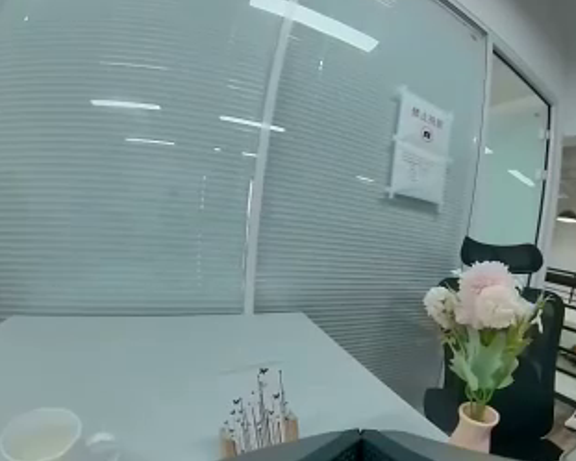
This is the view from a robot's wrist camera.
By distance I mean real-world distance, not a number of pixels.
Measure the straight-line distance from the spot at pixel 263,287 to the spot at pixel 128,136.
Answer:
66.9 cm
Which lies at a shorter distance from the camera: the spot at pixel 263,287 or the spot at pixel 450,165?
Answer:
It looks like the spot at pixel 263,287 is nearer.
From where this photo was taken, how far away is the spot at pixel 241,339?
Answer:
I'd say 74.7 cm.
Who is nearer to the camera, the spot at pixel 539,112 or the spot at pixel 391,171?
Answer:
The spot at pixel 391,171 is nearer.
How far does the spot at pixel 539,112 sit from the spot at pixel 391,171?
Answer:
About 157.5 cm, straight-line.
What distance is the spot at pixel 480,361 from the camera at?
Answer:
I'd estimate 23.8 cm.
